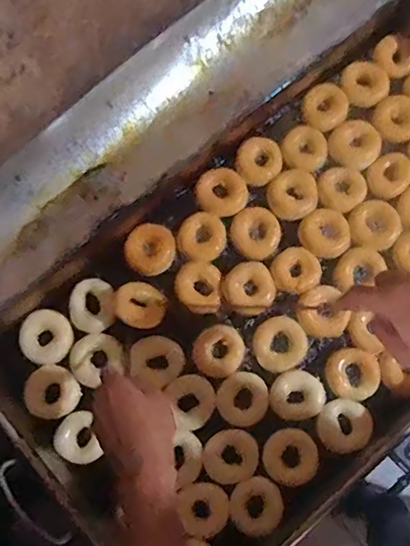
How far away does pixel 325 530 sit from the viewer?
54.36 inches

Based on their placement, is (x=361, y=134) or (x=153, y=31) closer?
(x=153, y=31)

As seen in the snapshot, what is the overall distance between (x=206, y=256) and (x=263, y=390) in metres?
0.216

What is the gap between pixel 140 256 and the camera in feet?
2.555

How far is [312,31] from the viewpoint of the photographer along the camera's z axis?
2.577ft

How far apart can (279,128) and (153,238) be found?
10.30 inches

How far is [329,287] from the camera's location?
75.0 centimetres

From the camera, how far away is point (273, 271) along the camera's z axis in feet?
2.493

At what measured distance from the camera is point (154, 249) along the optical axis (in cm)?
78.6

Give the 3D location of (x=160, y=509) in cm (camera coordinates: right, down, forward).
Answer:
(-4.2, 22.6, 48.1)

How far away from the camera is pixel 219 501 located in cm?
68.3

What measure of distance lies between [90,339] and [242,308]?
0.225 metres

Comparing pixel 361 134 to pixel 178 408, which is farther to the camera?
pixel 361 134

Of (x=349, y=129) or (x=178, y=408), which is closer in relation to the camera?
(x=178, y=408)

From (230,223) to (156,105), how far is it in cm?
19.6

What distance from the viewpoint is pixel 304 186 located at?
793 millimetres

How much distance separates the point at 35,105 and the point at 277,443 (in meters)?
0.525

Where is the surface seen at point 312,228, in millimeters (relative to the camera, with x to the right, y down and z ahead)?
(164, -66, 776)

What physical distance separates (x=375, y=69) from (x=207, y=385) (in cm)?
56.7

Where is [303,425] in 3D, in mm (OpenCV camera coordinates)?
(140, 217, 707)

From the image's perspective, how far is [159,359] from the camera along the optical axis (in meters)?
0.755
